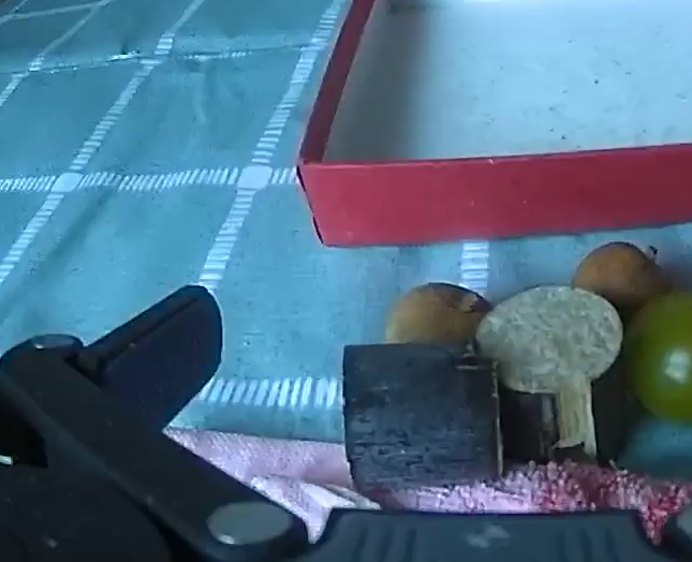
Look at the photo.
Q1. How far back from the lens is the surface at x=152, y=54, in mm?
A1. 417mm

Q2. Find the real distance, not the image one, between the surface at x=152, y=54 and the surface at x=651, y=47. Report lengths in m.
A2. 0.260m

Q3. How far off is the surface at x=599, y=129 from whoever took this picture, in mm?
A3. 280mm

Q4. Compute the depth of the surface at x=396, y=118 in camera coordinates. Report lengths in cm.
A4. 31.4cm

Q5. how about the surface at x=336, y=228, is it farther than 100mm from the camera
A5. yes

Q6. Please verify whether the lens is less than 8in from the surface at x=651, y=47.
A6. no

